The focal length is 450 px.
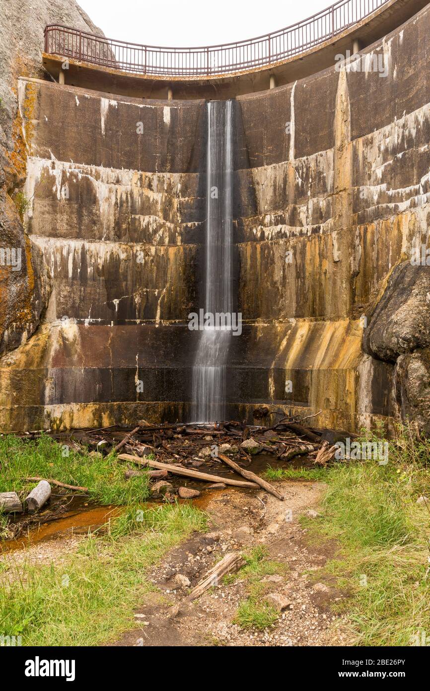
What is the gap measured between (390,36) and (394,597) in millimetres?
11754

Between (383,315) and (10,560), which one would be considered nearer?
(10,560)

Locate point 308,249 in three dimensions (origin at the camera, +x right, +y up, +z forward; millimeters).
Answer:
(2570, 2638, 12234)

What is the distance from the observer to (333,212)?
462 inches

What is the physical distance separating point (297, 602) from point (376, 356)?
6192mm

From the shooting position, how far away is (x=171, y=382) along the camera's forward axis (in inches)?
492

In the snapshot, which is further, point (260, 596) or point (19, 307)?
point (19, 307)

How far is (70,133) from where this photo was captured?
12.5 metres

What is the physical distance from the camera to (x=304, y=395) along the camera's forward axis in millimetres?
11094

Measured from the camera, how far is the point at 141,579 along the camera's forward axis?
14.9 ft

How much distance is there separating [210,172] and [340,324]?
6.41 meters

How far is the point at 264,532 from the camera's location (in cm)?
593

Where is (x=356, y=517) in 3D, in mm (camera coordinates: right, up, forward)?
(1717, -2092, 5418)

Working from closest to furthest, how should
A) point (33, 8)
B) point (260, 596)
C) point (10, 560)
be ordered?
point (260, 596), point (10, 560), point (33, 8)

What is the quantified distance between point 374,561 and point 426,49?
10.1 metres

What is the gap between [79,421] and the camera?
11531 millimetres

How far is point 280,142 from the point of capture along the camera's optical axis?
1310cm

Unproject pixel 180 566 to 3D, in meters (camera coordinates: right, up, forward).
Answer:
(-0.38, -2.44, 4.92)

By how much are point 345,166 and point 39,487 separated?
10246 millimetres

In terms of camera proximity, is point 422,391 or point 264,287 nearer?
point 422,391

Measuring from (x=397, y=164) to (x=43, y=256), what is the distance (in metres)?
9.09

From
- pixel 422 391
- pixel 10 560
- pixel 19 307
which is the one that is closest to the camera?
pixel 10 560

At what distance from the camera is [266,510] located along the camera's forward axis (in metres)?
6.70
